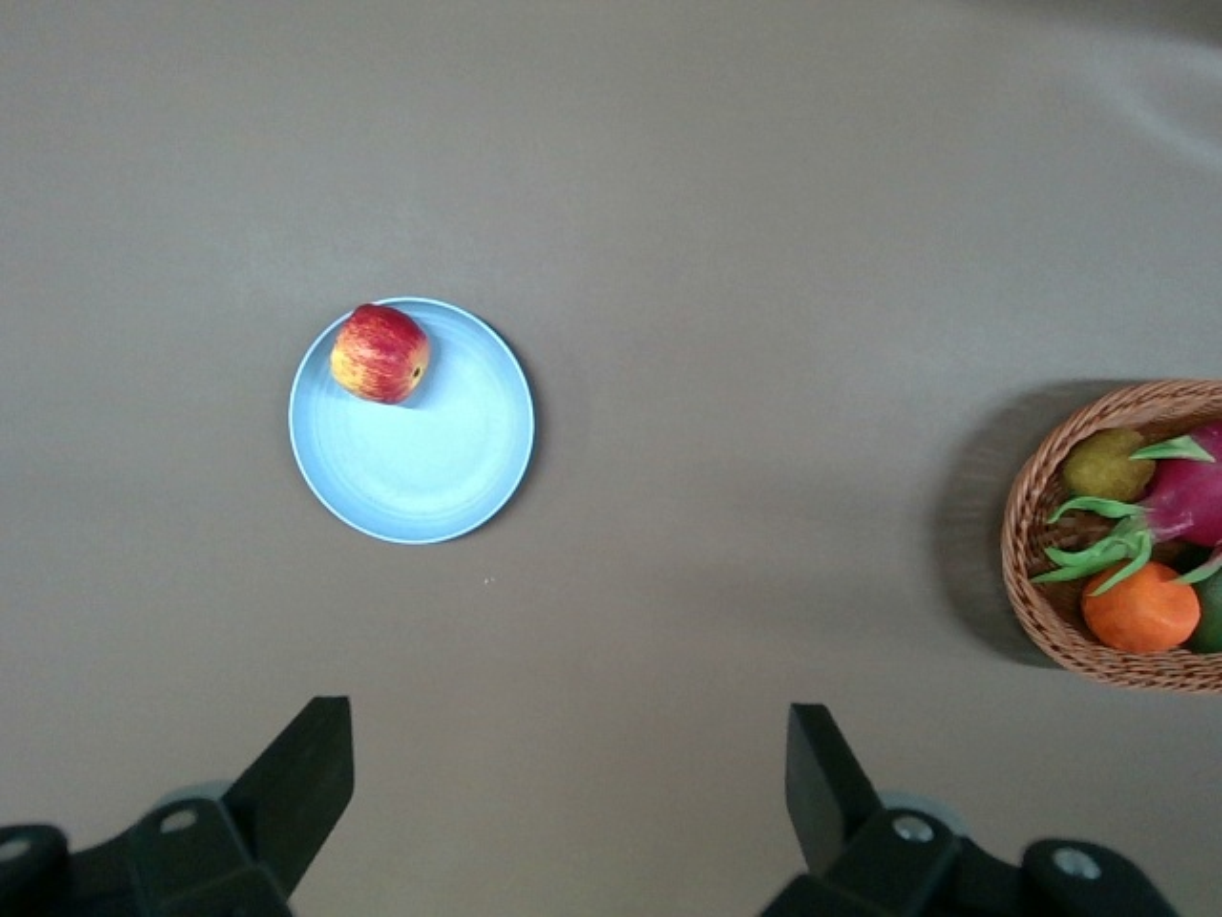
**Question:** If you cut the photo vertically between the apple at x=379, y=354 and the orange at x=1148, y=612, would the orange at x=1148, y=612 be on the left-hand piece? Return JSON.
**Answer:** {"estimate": "no"}

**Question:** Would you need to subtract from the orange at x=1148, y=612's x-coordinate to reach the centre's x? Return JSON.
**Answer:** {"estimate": "yes"}

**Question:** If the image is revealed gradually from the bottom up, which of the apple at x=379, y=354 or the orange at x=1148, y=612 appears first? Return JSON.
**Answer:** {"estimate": "the orange"}

